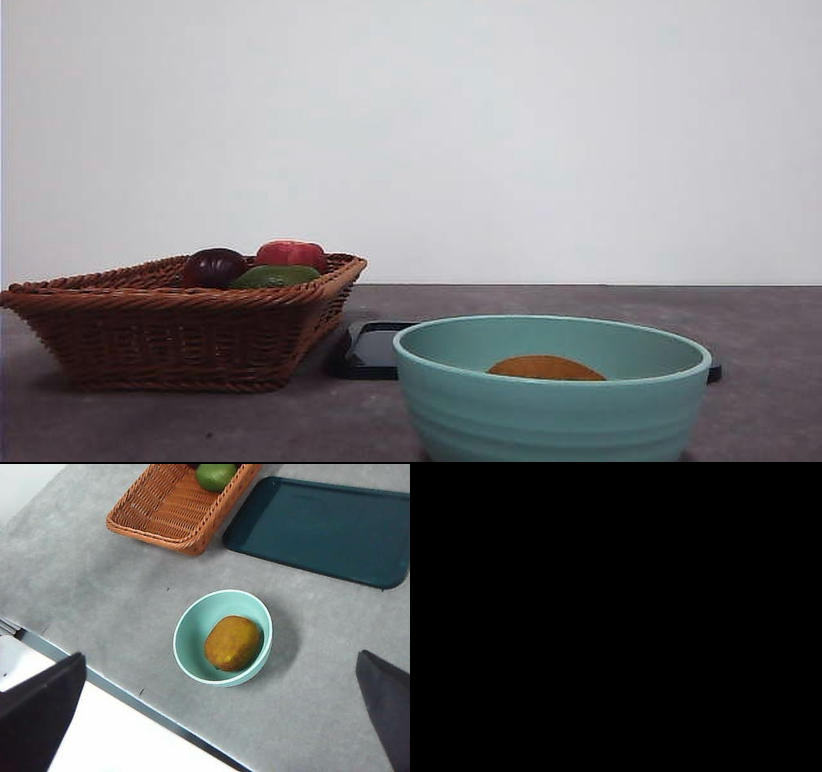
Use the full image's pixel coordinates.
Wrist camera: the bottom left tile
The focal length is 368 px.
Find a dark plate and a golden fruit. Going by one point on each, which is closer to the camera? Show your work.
Dark plate: at (329, 528), depth ≈ 53.2 cm
Golden fruit: at (233, 642), depth ≈ 42.5 cm
Comparison: 42.5 < 53.2
Closer: golden fruit
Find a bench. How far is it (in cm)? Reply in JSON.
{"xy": [101, 584], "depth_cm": 61.3}
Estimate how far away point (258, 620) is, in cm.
45.2
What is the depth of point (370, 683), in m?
0.11
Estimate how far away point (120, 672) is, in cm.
50.2
